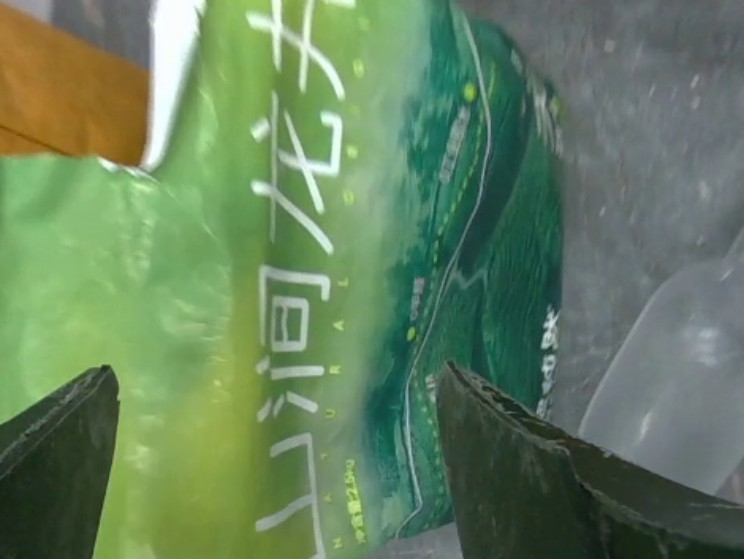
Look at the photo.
How far away along the pointing direction is the bag located at 323,255 from the gripper fingertips?
a) 32 millimetres b) 45 millimetres c) 22 millimetres d) 65 millimetres
=> d
